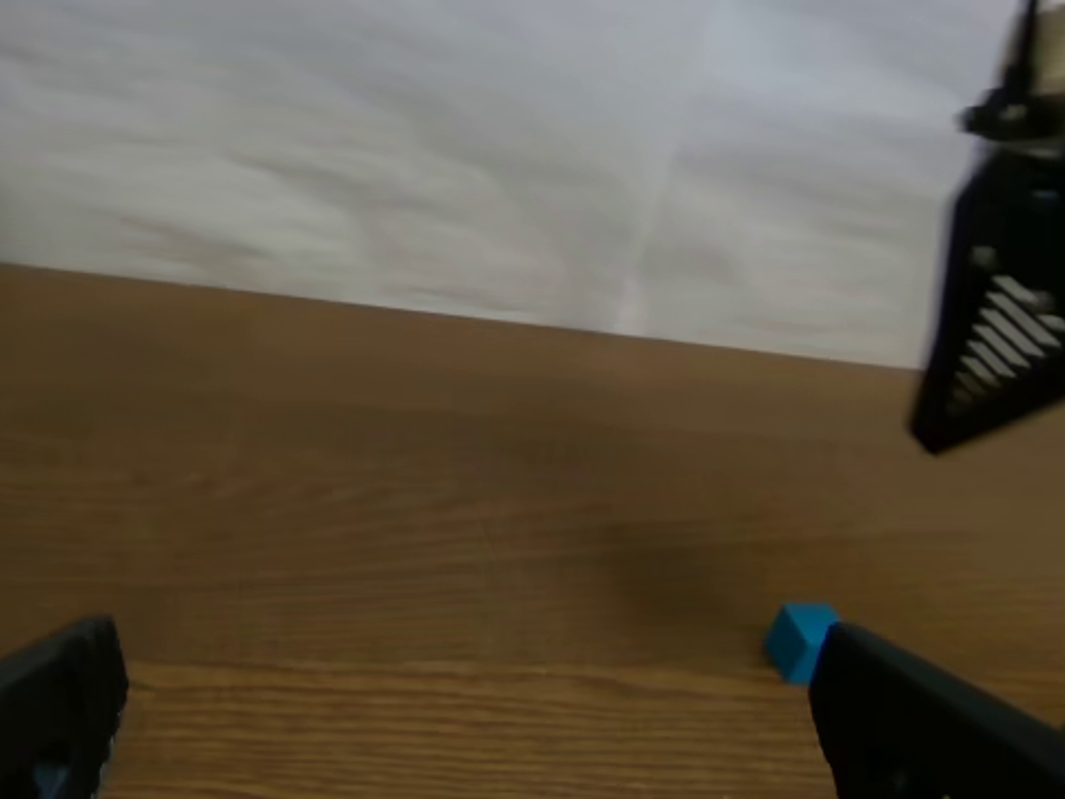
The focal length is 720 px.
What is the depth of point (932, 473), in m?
0.552
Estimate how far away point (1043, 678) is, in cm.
37.4
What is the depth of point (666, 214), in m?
0.629
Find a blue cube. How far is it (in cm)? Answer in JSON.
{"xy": [802, 622], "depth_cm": 34.4}
